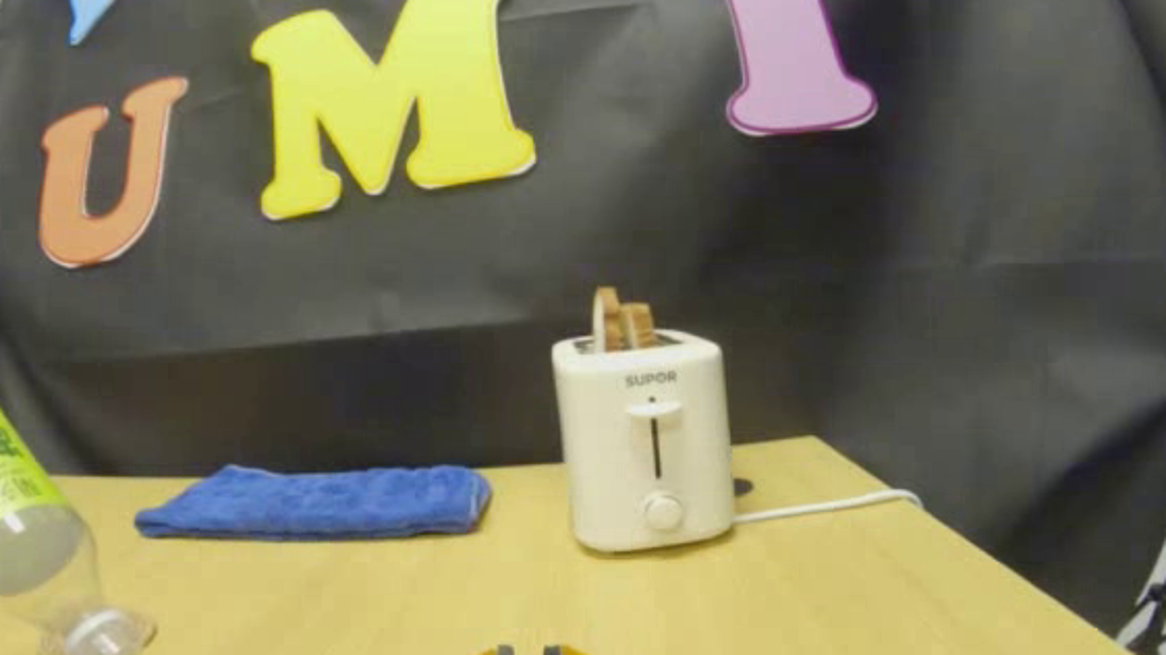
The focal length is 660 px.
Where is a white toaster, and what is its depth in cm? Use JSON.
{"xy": [640, 394], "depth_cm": 45.2}
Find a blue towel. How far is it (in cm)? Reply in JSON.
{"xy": [243, 504], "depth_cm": 59.8}
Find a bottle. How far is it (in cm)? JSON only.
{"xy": [11, 529], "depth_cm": 17.7}
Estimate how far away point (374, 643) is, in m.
0.359
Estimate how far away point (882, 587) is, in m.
0.348
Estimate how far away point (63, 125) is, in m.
0.826
